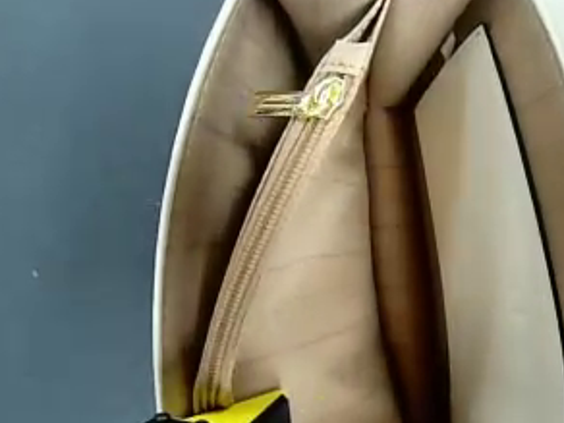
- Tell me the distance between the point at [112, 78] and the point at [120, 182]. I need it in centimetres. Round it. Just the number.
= 5
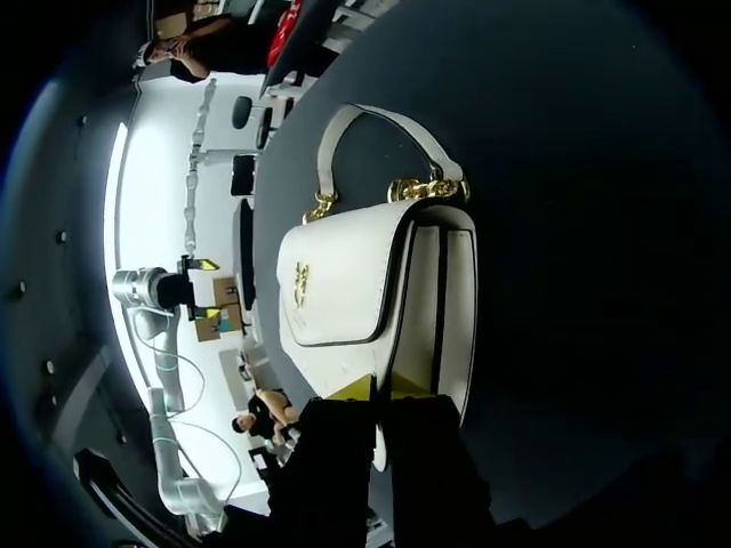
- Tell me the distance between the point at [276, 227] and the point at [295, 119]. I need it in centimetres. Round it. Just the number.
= 22
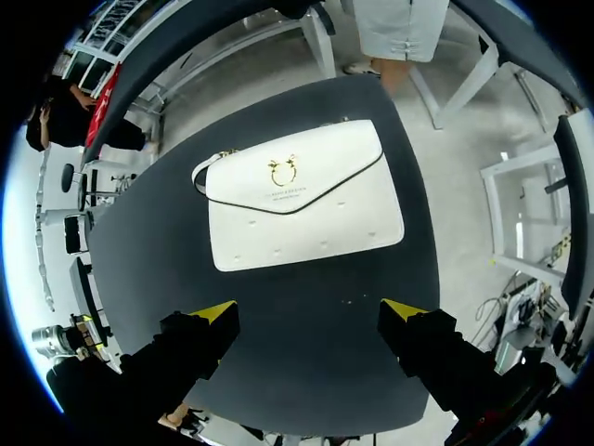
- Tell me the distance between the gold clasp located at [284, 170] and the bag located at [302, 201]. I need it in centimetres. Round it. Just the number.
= 3
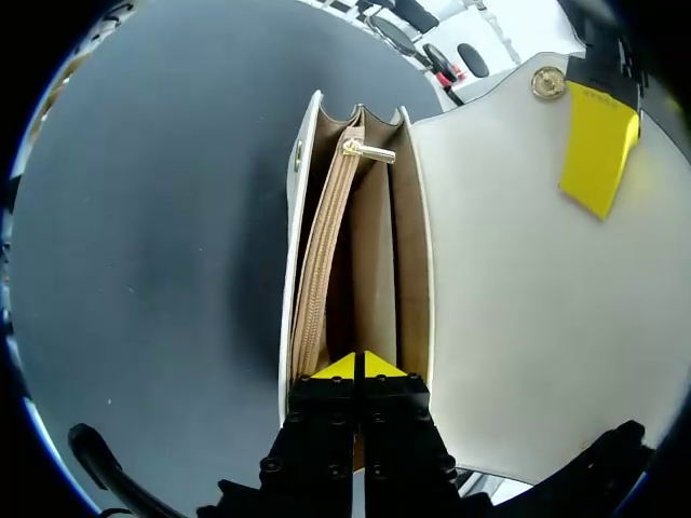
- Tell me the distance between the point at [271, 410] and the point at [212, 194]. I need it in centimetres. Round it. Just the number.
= 19
